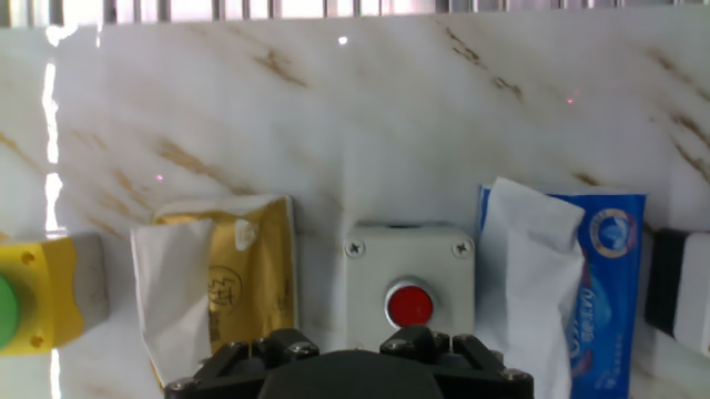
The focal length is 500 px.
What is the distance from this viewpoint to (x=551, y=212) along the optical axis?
0.30 m

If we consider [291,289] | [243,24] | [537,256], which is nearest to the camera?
[537,256]

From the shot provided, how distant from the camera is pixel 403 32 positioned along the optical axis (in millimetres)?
356

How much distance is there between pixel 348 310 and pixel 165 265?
106 millimetres

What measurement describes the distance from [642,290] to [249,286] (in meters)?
0.28

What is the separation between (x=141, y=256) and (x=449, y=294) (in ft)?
0.57

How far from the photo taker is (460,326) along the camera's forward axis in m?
0.28

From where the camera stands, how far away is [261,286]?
32.0cm

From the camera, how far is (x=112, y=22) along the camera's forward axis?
364mm

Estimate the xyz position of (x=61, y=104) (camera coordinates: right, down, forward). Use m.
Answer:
(-0.216, -0.066, 0.367)

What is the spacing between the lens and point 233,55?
1.184 feet

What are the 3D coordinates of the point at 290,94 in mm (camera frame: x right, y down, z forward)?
(-49, -72, 361)

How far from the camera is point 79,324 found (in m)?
0.33

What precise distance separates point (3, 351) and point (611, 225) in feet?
1.23

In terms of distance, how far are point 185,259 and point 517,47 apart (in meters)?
0.26

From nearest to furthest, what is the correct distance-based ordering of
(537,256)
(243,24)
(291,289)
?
1. (537,256)
2. (291,289)
3. (243,24)

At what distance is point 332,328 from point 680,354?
251 mm

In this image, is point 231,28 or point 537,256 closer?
point 537,256

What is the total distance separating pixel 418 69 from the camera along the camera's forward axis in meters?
0.36

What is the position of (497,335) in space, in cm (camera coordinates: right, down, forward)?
(8.8, 8.9, 31.8)

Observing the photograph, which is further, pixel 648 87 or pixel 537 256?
pixel 648 87

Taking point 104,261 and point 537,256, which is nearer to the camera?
point 537,256

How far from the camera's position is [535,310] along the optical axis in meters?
0.30
